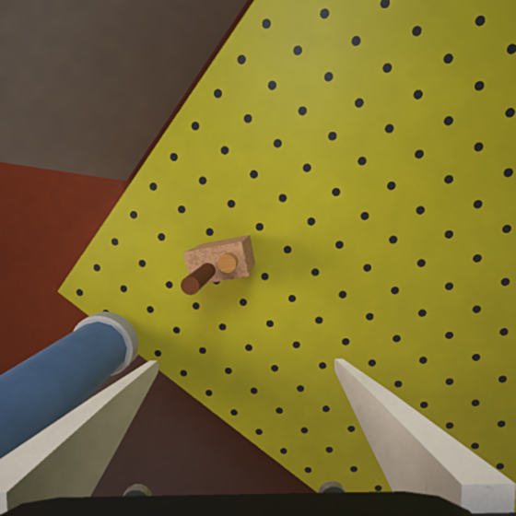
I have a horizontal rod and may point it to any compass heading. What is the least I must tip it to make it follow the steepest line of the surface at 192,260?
0°

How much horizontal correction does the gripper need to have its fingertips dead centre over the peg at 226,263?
45 mm

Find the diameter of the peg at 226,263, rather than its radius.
19 mm

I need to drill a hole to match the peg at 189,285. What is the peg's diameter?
17 mm

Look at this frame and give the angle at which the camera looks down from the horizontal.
79°

